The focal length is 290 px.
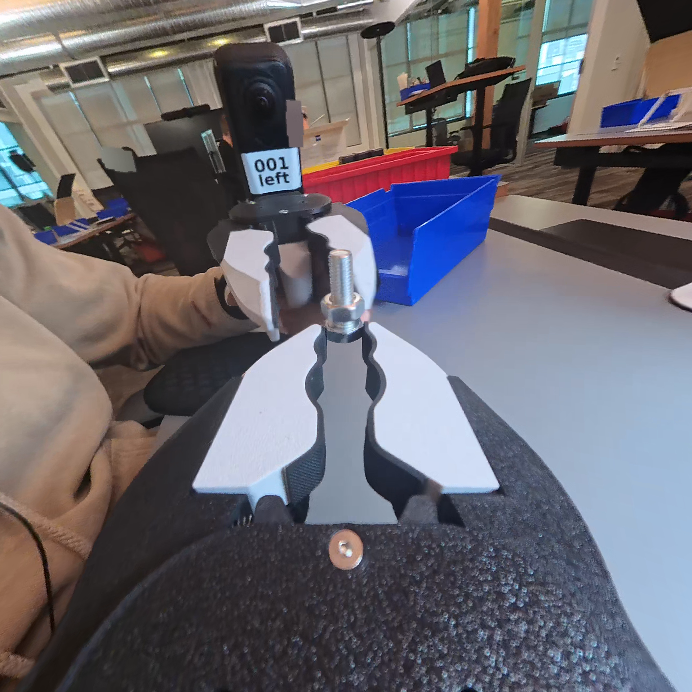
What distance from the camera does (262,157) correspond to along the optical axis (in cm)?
20.2

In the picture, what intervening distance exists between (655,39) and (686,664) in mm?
2299

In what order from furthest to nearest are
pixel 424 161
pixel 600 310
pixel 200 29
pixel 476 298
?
pixel 200 29 > pixel 424 161 > pixel 476 298 > pixel 600 310

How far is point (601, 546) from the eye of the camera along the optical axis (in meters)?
0.152

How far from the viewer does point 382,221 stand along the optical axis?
59.4cm

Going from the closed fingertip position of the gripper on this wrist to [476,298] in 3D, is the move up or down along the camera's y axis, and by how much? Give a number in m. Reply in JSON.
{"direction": "up", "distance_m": 0.053}

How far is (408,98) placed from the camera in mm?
3205

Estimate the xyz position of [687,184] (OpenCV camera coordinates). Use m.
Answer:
(3.009, -1.426, 2.561)

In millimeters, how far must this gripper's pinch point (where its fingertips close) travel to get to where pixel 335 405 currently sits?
141

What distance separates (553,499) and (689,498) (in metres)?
0.187

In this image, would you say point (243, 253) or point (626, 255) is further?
point (626, 255)

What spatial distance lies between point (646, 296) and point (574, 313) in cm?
8.1

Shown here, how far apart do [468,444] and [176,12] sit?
21.295ft

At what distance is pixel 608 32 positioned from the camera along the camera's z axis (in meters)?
3.368

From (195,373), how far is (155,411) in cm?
5.4

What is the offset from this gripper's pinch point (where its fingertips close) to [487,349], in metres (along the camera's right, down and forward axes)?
(0.143, 0.011, 0.148)

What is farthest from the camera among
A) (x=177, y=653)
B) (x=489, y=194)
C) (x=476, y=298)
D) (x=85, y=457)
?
(x=489, y=194)

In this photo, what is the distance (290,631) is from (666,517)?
221 mm

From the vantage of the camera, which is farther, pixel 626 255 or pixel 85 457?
pixel 626 255

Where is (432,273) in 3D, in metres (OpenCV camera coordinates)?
(0.118, -0.099, 0.396)

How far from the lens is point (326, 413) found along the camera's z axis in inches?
10.36

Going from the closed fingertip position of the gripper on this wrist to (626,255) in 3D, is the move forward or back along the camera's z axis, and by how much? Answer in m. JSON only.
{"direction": "forward", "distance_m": 0.248}

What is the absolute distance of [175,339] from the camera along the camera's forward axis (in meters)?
0.361

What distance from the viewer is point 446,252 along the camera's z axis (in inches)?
16.20

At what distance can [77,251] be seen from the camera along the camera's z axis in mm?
3007

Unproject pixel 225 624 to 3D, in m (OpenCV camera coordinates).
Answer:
(-0.017, 0.040, 0.042)

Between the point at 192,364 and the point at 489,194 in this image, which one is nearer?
the point at 192,364
